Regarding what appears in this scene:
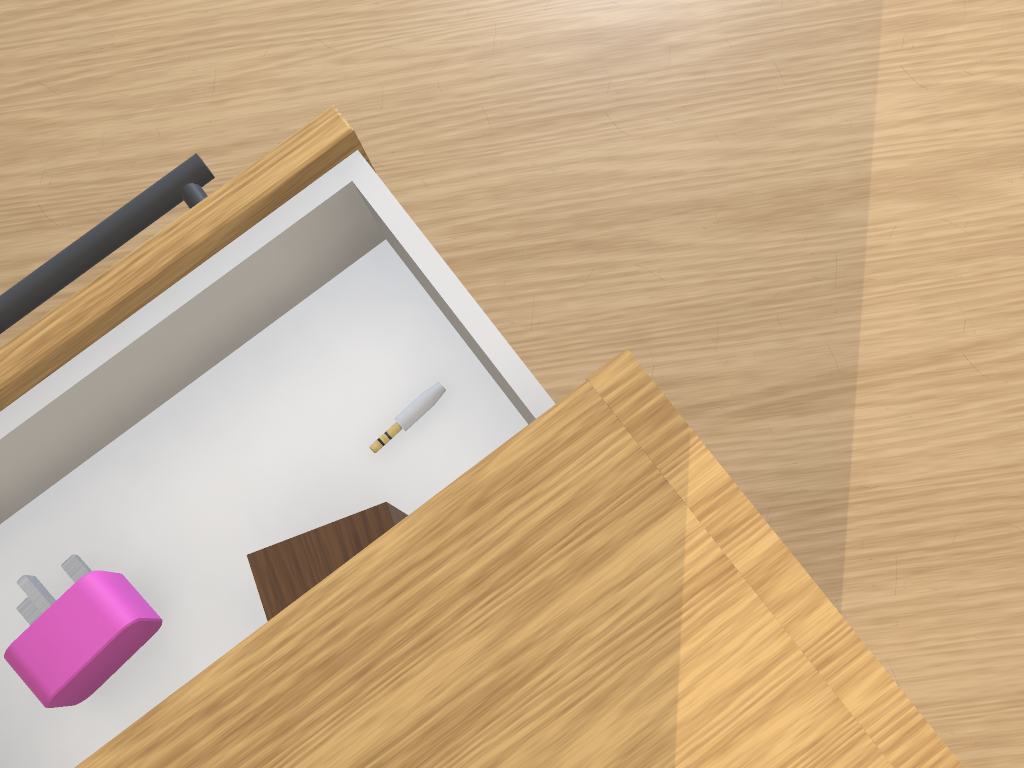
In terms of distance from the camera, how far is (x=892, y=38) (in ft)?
2.658

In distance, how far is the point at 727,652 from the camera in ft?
1.153

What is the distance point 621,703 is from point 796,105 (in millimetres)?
551

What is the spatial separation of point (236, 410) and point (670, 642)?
0.204 m

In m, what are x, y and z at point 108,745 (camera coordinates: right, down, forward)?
(-0.117, 0.105, 0.361)

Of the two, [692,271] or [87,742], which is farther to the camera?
[692,271]

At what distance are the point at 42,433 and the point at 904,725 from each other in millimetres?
296

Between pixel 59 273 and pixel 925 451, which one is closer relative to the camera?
pixel 59 273

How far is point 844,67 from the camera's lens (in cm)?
80.9

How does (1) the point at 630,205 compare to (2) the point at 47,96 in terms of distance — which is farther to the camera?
(2) the point at 47,96

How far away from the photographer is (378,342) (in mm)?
477

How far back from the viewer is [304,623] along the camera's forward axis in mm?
363

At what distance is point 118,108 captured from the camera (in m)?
0.848

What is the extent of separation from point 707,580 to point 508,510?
0.061 metres

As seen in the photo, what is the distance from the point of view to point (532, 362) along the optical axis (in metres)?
0.786

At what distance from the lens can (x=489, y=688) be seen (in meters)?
0.355

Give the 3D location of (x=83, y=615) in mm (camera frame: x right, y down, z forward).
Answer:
(-148, 80, 430)

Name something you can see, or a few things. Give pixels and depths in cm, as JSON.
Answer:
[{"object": "plug", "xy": [78, 633], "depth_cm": 42.9}]
